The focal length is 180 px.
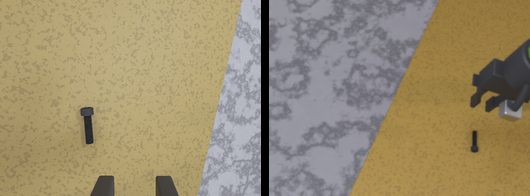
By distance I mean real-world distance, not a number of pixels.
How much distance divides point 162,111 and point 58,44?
19.3 cm

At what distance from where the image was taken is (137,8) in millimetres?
276

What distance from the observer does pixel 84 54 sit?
262 mm

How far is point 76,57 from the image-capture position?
0.851 feet

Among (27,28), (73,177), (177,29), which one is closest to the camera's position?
(27,28)

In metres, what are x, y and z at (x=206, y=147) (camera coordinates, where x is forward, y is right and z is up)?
(0.333, 0.146, -0.094)

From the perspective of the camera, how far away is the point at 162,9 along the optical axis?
28.7 cm

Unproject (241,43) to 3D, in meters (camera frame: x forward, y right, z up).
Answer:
(1.221, 0.775, 0.379)

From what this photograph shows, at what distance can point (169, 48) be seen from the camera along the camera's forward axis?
0.296 m

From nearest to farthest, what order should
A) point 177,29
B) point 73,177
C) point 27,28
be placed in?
1. point 27,28
2. point 73,177
3. point 177,29

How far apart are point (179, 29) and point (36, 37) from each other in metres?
0.220

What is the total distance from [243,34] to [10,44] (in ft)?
4.650

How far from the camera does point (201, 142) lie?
32.9 centimetres

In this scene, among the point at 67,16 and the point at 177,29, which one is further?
the point at 177,29

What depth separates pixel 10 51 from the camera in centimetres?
23.8

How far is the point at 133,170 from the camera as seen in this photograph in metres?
0.298

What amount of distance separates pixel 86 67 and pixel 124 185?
0.203 meters

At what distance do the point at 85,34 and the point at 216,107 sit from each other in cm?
26.5

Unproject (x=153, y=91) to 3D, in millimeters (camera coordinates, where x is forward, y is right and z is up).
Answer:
(295, 39, 11)

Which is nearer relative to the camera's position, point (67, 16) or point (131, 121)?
point (67, 16)

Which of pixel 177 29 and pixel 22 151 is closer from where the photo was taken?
pixel 22 151

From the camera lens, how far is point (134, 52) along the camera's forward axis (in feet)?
0.923

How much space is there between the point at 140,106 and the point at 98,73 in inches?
3.38
